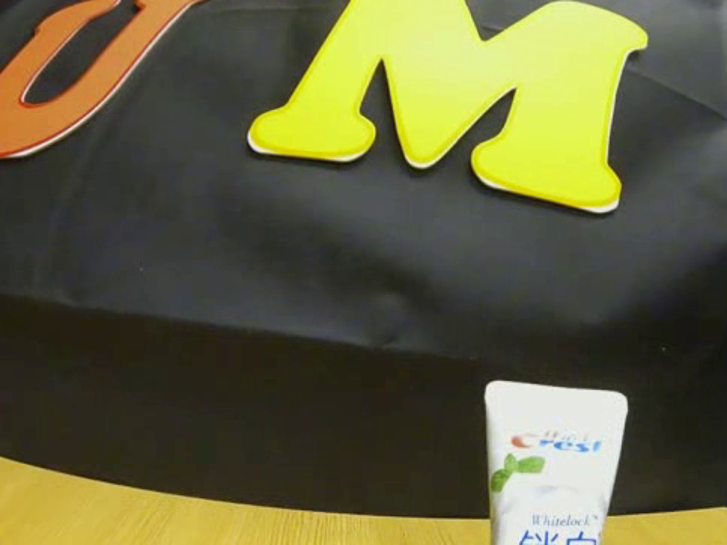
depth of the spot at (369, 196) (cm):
40.4
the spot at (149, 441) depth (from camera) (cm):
36.8
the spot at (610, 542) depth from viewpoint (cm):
31.7
